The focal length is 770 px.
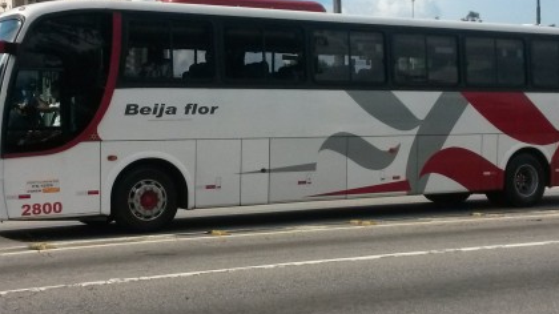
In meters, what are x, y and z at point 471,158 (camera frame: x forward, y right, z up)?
(14.51, 3.64, -0.04)

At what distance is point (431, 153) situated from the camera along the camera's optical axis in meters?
14.0

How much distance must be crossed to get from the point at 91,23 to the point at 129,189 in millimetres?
2481

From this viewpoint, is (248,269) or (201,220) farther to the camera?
(201,220)

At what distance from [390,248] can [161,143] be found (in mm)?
3818

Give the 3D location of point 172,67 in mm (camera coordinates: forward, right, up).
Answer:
(11589, -1626, 1364)

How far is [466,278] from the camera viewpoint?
26.4 feet

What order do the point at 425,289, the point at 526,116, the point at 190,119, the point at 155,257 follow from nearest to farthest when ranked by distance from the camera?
the point at 425,289 → the point at 155,257 → the point at 190,119 → the point at 526,116

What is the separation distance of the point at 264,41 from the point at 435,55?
356cm

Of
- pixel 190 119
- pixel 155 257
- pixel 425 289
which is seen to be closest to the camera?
pixel 425 289

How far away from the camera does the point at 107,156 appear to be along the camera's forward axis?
11.1 m

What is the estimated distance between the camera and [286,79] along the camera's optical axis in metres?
12.6

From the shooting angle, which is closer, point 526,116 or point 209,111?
point 209,111

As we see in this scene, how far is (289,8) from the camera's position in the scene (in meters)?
13.0

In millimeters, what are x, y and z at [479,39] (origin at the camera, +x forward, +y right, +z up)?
(14502, 3798, 2234)

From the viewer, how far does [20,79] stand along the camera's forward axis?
10.4 meters

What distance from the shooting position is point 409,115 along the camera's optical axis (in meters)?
13.7

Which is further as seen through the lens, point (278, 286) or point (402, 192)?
point (402, 192)

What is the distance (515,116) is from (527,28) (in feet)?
5.79

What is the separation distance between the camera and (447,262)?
8.93 metres

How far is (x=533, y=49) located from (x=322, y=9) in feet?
15.3

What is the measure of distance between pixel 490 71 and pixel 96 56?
7.63 metres

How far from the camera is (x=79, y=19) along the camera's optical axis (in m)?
10.8
